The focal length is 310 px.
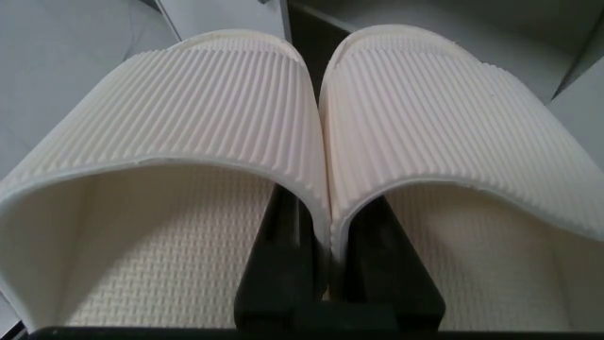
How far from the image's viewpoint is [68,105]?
3.920 feet
